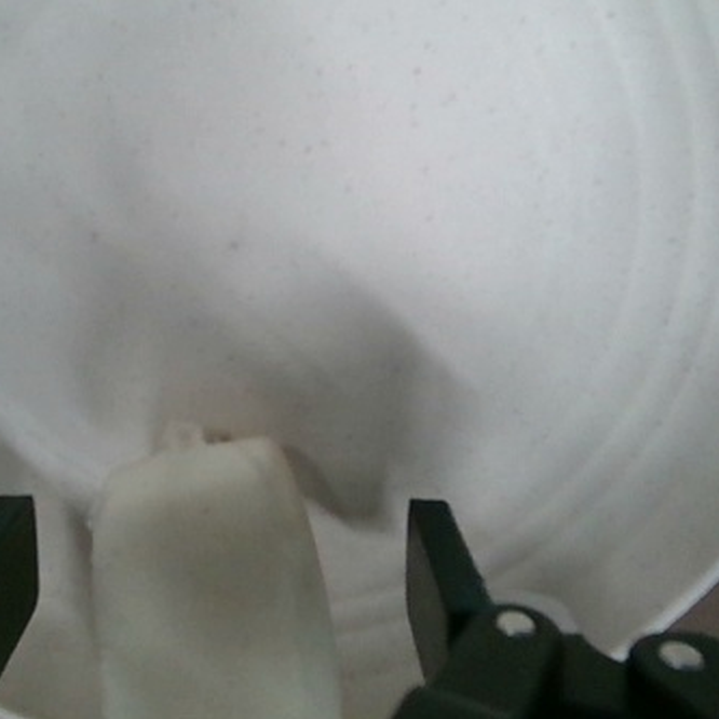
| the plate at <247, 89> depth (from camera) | 14.6 centimetres |
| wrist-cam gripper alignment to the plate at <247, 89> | right: 0.6 centimetres, up: 9.1 centimetres |
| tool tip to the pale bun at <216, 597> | 2.7 centimetres |
